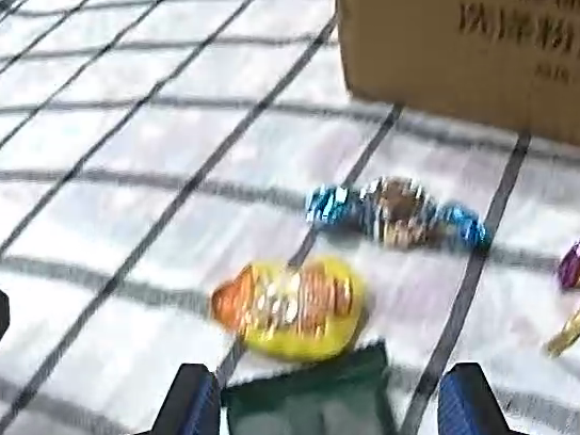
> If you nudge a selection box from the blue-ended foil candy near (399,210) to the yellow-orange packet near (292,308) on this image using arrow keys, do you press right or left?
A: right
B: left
B
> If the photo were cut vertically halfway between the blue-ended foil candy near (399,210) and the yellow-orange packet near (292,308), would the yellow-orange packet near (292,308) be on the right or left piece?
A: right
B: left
B
